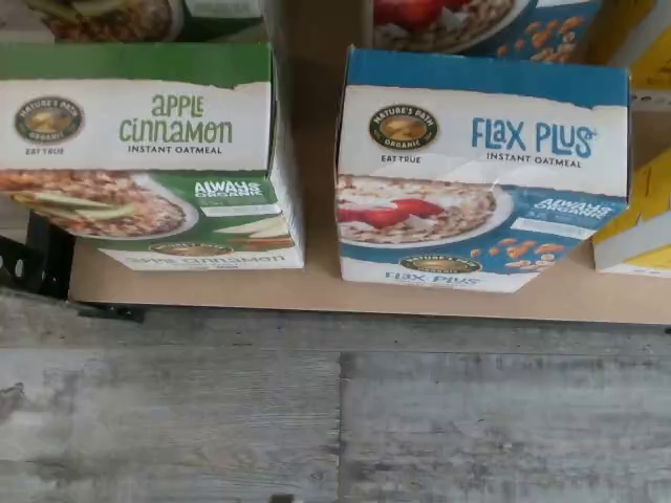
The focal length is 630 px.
In three-dimensional space, how far apart are the spot at pixel (343, 403) and the spot at pixel (306, 371)? Roughly is fine.
=> 4 cm or so.
How far does the camera sit from the green Apple Cinnamon box at pixel (148, 157)? Roughly is fine.
=> Around 27 cm.
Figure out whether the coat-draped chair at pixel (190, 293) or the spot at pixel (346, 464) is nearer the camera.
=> I can't spot any coat-draped chair.
